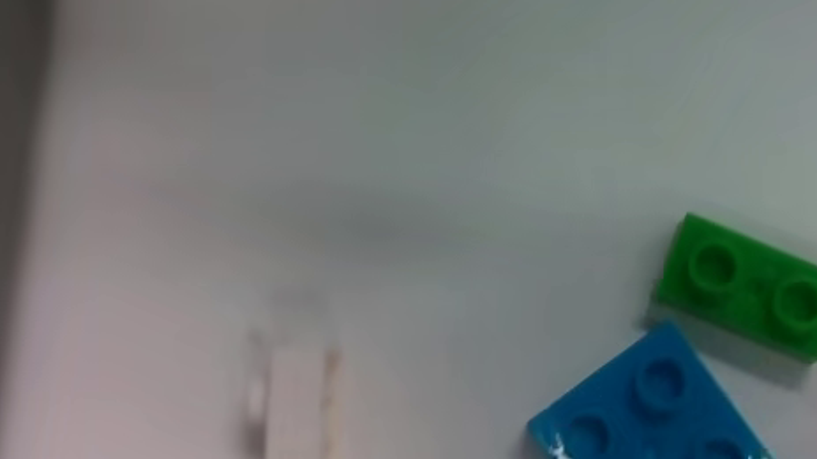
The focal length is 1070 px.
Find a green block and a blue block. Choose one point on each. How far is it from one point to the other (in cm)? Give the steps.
Green block: pixel (772, 297), depth ≈ 18.5 cm
Blue block: pixel (646, 442), depth ≈ 18.1 cm
Difference across the image ≈ 3.2 cm
Depth difference = 18.5 - 18.1 = 0.4 cm
Straight-line distance = sqrt(difference across the image^2 + depth difference^2) = sqrt(3.2^2 + 0.4^2) = 3.2 cm
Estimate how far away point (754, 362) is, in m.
0.194
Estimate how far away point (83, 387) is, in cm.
19.5
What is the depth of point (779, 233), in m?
0.199
